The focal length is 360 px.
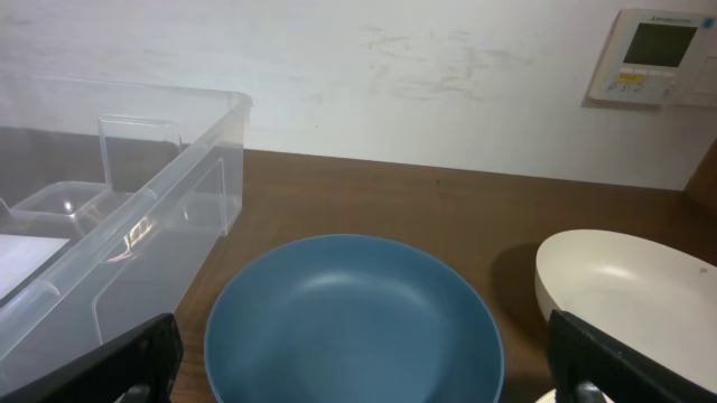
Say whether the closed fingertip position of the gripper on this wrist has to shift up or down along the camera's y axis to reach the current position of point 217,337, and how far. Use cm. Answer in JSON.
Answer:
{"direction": "down", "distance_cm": 5.9}

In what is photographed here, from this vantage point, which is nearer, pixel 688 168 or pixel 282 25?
pixel 282 25

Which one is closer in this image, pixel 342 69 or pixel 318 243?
pixel 318 243

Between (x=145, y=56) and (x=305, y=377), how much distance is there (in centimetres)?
54.4

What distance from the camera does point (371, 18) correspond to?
52.6cm

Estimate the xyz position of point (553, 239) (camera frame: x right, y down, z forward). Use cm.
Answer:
(20.7, 4.0, 37.7)

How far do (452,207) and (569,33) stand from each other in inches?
12.13

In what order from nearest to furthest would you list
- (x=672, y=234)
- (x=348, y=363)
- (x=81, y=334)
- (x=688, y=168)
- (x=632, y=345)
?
(x=81, y=334), (x=348, y=363), (x=632, y=345), (x=672, y=234), (x=688, y=168)

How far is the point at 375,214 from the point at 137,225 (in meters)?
0.305

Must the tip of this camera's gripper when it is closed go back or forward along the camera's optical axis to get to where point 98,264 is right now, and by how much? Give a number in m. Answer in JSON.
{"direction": "forward", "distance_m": 0.090}

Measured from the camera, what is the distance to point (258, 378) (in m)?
0.258

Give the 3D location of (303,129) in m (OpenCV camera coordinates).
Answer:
(-0.087, -0.119, 0.609)

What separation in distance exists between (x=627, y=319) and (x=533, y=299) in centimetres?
8.6

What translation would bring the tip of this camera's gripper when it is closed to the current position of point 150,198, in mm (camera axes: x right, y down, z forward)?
(-125, -36, 127)

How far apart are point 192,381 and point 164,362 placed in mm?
203

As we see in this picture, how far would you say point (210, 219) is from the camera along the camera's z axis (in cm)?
35.0

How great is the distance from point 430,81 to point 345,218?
0.267 metres

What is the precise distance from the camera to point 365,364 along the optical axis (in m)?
0.281

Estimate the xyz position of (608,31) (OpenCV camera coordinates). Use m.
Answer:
(0.366, -0.243, 0.518)

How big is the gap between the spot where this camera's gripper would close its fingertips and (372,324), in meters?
0.233

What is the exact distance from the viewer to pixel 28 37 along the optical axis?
551mm

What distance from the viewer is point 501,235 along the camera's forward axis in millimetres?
457

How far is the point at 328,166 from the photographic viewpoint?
0.596 metres

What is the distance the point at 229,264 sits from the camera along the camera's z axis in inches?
14.45

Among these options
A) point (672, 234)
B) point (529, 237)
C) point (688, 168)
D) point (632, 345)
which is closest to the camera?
point (632, 345)

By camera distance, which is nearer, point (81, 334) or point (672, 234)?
point (81, 334)

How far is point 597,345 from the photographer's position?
7.4cm
